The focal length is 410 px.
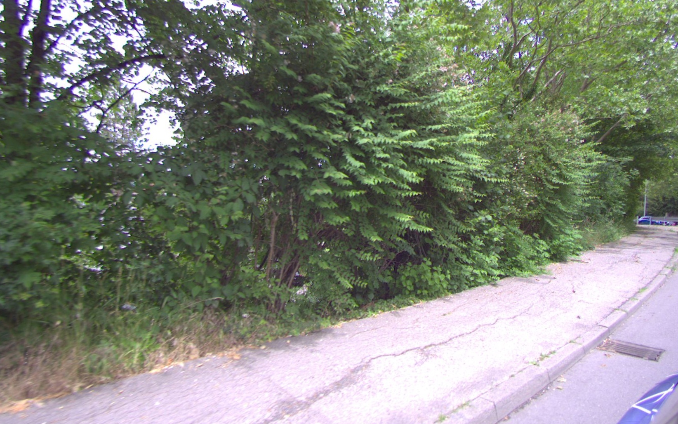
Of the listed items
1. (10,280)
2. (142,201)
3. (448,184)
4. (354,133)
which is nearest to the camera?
(142,201)

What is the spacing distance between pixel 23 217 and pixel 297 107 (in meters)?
3.01

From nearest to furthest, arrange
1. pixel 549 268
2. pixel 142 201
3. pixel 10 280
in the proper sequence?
pixel 142 201
pixel 10 280
pixel 549 268

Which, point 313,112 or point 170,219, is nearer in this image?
point 170,219

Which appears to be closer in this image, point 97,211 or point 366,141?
point 97,211

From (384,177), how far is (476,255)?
10.2 feet

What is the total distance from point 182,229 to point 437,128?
3.61 metres

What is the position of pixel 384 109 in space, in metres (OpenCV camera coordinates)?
(0.53, -1.15, 4.82)

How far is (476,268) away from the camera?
7.12 metres

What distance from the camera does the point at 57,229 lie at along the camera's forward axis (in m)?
3.23

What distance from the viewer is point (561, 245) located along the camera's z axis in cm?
962

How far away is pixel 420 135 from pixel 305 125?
75.3 inches

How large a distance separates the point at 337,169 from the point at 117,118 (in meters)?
6.01

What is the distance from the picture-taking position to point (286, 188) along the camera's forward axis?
450 cm

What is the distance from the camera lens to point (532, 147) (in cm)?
881

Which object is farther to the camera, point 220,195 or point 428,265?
point 428,265

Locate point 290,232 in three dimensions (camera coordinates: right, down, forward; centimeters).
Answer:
(-69, 27, 575)

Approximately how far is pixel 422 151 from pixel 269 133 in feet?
6.92

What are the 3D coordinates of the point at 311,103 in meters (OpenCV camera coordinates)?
(-0.30, -1.11, 4.33)

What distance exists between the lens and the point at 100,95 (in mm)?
8496

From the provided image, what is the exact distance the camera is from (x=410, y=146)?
5146 mm

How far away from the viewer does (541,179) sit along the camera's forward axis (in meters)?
9.28

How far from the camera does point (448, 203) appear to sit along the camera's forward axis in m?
6.68
